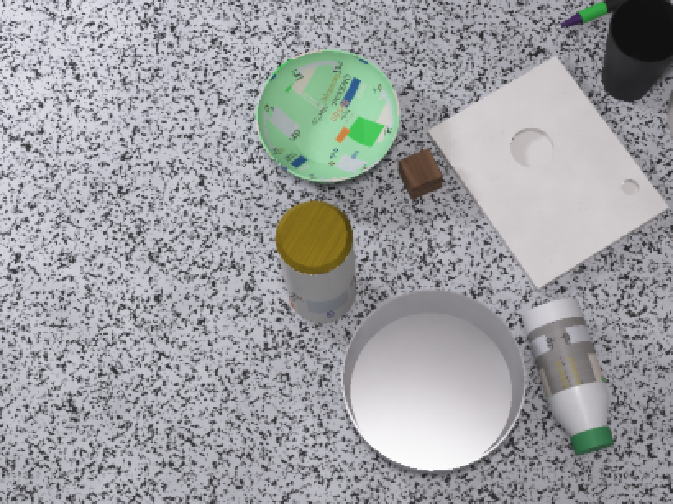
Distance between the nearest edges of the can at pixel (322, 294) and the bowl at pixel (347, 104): 5.2 centimeters
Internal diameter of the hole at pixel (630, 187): 1.4 centimeters
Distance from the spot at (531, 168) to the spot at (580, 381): 18.7 centimeters
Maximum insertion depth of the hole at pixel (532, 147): 0.7 centimeters
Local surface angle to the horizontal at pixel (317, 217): 0°
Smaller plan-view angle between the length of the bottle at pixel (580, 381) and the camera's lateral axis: 75°
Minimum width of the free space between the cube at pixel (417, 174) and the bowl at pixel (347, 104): 1.1 centimeters
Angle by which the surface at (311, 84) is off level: 40°
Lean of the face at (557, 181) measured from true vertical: 90°
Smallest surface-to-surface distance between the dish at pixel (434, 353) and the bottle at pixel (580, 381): 1.4 centimeters
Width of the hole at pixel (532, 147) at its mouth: 3.5 centimeters
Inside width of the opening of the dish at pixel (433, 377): 13.1 centimeters
